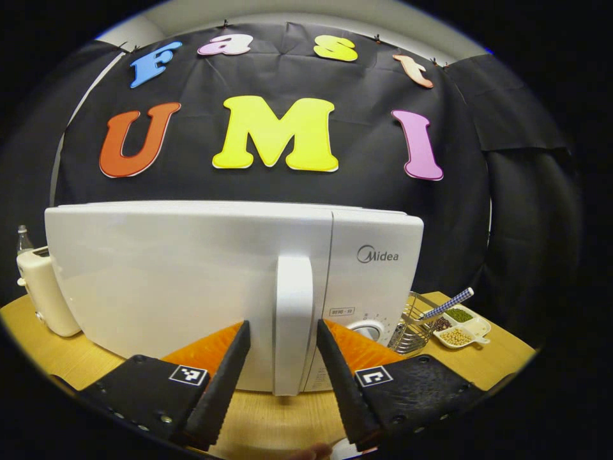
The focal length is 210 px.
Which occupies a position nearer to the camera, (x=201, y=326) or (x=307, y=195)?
(x=201, y=326)

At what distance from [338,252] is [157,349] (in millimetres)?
191

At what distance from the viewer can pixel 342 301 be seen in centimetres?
13.3

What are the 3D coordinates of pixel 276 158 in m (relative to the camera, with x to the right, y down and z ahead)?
(-0.078, -0.221, 0.522)

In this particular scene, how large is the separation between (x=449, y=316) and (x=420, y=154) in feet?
1.786

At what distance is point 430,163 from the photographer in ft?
1.837

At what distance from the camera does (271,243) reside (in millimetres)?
117

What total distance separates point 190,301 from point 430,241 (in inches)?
27.84

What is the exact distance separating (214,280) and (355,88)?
777mm

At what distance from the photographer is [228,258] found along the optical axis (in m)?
0.116

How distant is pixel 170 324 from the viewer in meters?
0.118

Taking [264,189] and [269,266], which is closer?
[269,266]

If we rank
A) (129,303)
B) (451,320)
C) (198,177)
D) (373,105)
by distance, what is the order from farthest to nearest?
(373,105)
(198,177)
(451,320)
(129,303)

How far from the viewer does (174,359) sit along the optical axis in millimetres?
68

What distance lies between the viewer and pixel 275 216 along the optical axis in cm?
11.5

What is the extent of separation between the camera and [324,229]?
12.0 cm

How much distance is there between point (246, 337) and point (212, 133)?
592 millimetres

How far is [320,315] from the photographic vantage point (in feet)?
0.441

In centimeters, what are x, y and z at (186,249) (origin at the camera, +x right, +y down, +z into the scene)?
(-7.6, 1.4, 11.2)

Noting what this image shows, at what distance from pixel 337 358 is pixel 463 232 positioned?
811 mm

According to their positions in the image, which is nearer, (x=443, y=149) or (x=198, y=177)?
(x=198, y=177)

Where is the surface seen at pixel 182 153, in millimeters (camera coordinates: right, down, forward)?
(-349, -254, 471)

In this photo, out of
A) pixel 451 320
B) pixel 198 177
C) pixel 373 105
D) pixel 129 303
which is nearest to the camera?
pixel 129 303
